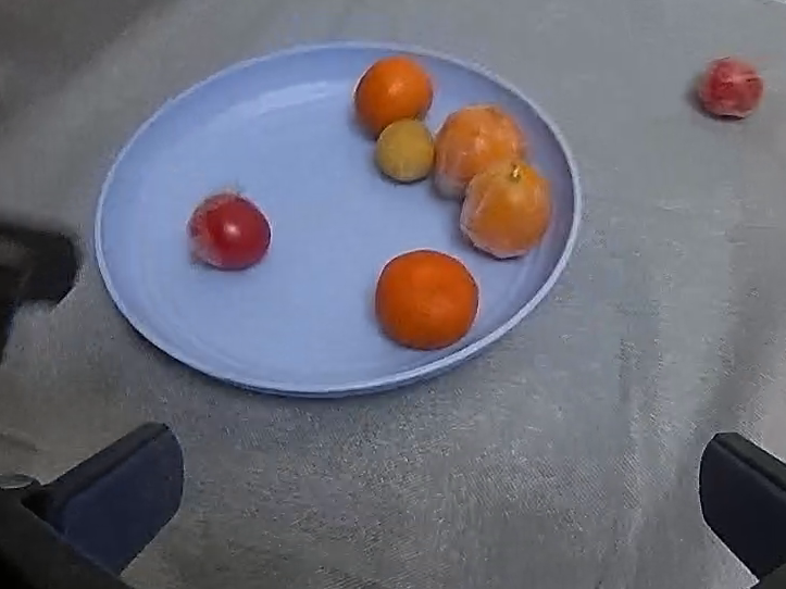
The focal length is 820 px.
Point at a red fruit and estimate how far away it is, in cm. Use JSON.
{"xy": [228, 230], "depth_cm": 31.0}
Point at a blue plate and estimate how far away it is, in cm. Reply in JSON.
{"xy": [148, 212], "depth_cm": 33.4}
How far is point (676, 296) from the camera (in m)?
0.31
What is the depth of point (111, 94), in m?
0.40
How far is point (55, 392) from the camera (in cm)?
27.5
